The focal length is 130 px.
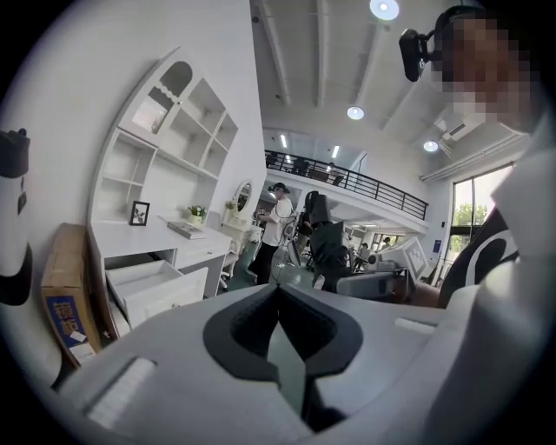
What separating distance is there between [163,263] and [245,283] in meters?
1.484

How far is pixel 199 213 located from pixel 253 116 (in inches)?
68.87

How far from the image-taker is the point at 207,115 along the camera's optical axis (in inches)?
39.75

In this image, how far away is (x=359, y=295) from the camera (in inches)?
5.50

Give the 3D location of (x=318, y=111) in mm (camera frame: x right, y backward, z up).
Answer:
(1603, -4169, 4310)

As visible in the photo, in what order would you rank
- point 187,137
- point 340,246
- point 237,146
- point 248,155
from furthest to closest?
1. point 248,155
2. point 237,146
3. point 187,137
4. point 340,246

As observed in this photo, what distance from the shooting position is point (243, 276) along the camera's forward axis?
2078mm

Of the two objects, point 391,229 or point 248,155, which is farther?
point 391,229

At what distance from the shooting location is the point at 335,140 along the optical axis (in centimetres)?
468.1

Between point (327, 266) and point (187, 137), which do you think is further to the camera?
point (187, 137)

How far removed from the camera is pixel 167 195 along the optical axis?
985 millimetres

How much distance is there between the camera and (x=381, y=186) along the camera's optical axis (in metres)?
4.350

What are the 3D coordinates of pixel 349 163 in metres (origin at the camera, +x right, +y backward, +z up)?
(3.451, -5.546, 2.733)

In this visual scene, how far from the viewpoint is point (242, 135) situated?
5.670ft

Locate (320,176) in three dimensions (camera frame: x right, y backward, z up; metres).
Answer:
(1.638, -4.797, 1.696)

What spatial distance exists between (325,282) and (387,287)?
0.090 m

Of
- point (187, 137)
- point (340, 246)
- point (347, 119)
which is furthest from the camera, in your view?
point (347, 119)

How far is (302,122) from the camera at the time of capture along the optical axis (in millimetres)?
4583

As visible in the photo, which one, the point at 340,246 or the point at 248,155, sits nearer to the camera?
the point at 340,246

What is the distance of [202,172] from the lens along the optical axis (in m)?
1.078

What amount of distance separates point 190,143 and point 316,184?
424.1cm

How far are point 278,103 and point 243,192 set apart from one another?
4.659 meters

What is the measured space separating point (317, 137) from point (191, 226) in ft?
18.646
